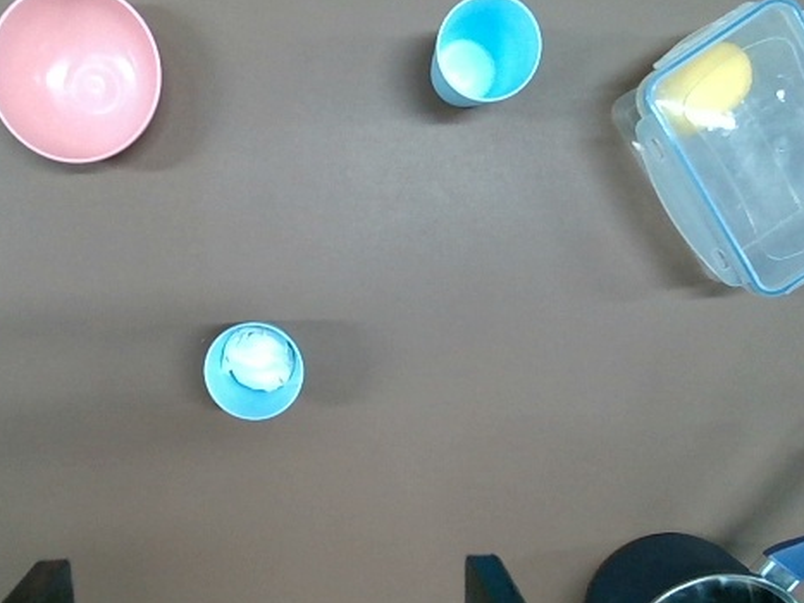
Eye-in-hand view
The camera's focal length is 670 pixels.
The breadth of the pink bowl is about 13.4 cm.
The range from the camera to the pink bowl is 54.4 cm.
